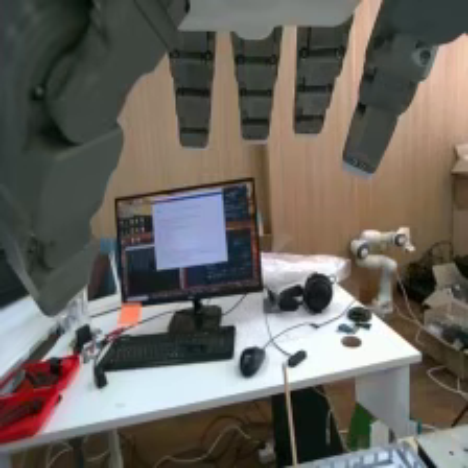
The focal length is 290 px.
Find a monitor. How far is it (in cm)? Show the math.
Location: (191, 245)
Opposite edges: (119, 262), (258, 250)
Size in the image = sqrt((258 - 119)^2 + (262 - 250)^2) = 140 px
Physical size: about 52.6 cm
Depth = focal length * physical size / size in the image = 290 * 52.6 / 140 = 109.0 cm
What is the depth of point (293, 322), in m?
1.006
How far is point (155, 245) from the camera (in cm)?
107.1
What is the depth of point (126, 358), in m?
0.905
